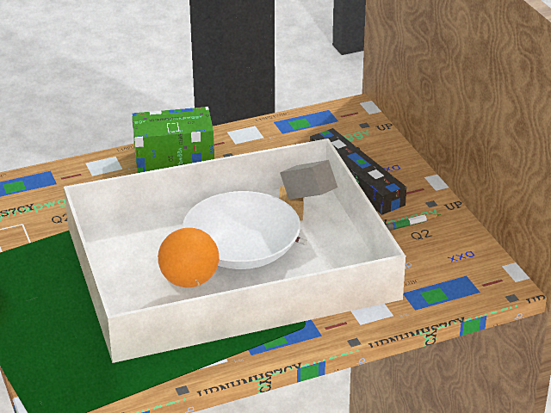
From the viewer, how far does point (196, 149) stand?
1.99 meters

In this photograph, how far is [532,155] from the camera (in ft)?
5.64

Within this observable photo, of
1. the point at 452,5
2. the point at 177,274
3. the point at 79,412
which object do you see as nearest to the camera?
the point at 79,412

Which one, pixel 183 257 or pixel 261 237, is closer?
pixel 183 257

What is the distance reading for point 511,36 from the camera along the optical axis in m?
1.70

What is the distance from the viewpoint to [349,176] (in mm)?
1872

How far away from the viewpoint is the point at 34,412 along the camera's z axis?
1.59 m

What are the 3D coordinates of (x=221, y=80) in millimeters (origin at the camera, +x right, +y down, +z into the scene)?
(-128, -301, 3113)

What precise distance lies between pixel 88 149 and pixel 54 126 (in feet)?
0.50

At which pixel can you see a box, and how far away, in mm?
(368, 174), 1947 mm

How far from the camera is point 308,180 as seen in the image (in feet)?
6.02

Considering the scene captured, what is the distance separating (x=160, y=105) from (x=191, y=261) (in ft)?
6.61

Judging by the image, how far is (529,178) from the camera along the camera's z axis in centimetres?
174.0

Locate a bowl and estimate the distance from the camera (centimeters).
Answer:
(246, 227), 188.3 centimeters

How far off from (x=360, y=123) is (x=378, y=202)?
24.6 cm

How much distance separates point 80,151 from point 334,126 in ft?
4.90

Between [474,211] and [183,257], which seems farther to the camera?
[474,211]

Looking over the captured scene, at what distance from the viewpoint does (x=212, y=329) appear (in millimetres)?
1687

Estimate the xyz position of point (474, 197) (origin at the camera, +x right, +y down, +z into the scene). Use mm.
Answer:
(291, -13, 1906)
